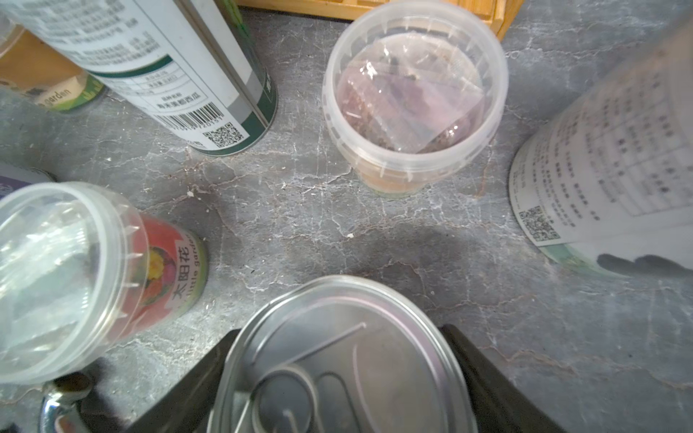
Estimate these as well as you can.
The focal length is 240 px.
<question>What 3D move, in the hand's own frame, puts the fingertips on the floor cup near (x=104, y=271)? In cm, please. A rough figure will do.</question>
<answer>Left: 9 centimetres, up: 3 centimetres, forward: 1 centimetre.</answer>
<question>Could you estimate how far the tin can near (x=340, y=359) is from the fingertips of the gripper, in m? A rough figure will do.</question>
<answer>~0.02 metres.</answer>
